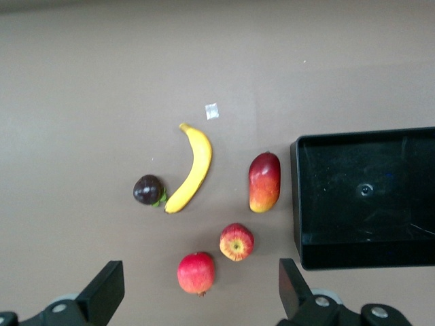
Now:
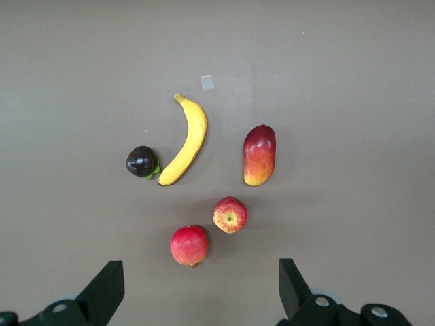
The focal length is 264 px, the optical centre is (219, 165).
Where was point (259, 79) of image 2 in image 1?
[263, 107]
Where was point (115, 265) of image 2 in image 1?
on the gripper
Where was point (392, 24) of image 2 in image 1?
[391, 51]
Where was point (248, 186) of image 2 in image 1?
[254, 213]
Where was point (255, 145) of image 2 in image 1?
[260, 173]
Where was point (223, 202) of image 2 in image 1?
[229, 230]
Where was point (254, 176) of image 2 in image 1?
[260, 203]
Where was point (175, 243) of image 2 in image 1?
[182, 271]
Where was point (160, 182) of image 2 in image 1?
[167, 210]
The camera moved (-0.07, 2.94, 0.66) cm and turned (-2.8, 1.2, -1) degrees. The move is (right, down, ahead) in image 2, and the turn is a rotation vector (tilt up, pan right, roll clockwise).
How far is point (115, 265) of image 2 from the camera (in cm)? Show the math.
Match in image 1: it moves with the camera, so can't triangulate
Depth: about 14.3 cm
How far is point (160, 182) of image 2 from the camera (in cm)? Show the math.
Match in image 1: (167, 210)
Lens distortion: small
Corrected for the turn = (167, 210) rotated by (2.8, -1.2, 1) degrees = (161, 196)
Shift in y = 196 - 182 = 14 px
Pixels from centre = 196 - 165 = 31 px
Depth = (focal length * move down - pixels from centre * move ahead) / shift = (264 * 2.94 - 31 * 0.66) / 14 = (776.16 - 20.46) / 14 = 755.7 / 14 = 54.0 cm
